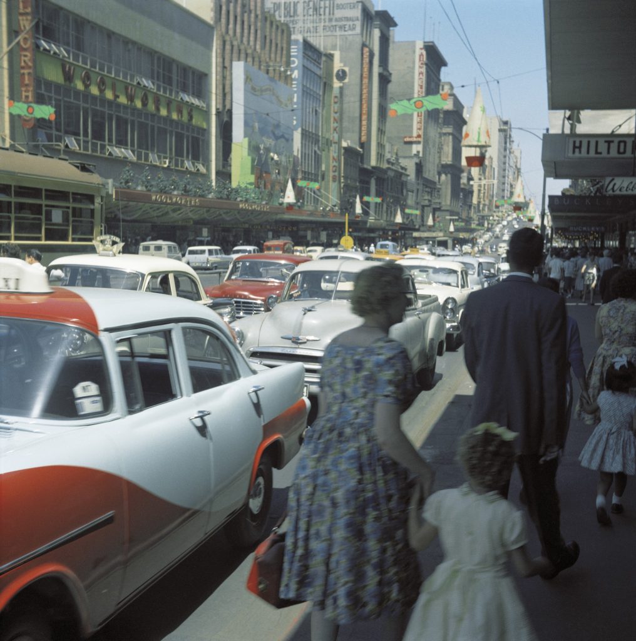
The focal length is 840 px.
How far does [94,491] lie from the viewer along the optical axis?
11.1 ft

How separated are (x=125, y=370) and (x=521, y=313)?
78.1 inches

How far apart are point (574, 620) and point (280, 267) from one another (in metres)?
12.4

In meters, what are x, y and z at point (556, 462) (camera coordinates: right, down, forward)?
(1.26, 0.75, 4.41)

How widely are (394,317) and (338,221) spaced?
7403cm

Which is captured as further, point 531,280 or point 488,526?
point 531,280

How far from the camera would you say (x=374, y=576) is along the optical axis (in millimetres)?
3156

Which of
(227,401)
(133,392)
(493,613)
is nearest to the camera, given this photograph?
(493,613)

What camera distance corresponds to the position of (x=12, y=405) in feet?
12.1

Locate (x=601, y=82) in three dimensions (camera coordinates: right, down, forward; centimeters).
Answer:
(471, -396, 1392)

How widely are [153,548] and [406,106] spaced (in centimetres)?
2739

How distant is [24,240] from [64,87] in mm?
28925

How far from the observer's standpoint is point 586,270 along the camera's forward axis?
2694cm

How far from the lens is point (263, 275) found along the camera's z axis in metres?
16.1

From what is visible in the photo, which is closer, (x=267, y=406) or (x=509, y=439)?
(x=509, y=439)

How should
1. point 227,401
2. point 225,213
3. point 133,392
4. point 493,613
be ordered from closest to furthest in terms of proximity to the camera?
point 493,613
point 133,392
point 227,401
point 225,213

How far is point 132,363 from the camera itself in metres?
4.11

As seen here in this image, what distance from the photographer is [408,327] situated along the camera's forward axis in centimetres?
1007

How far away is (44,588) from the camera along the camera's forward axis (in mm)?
3154

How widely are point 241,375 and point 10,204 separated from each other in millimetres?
13595

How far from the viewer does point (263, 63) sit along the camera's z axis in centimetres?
7631

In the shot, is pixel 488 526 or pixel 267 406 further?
pixel 267 406

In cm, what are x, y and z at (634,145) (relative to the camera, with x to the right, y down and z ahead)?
(561, -310, 1483)
